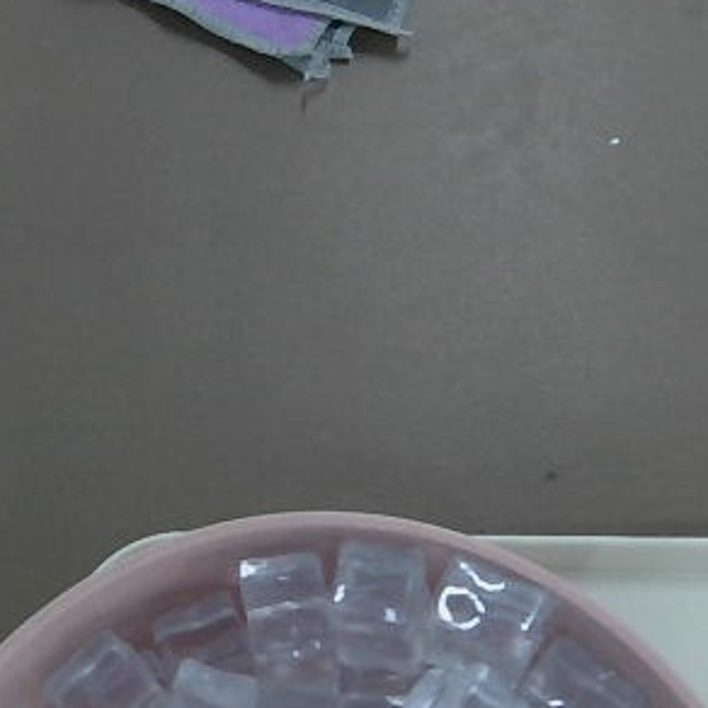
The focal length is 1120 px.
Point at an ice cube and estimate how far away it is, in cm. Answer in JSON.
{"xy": [488, 612], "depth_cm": 25.1}
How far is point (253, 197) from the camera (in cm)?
39.6
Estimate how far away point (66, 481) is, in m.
0.37
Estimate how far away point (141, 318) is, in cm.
38.5
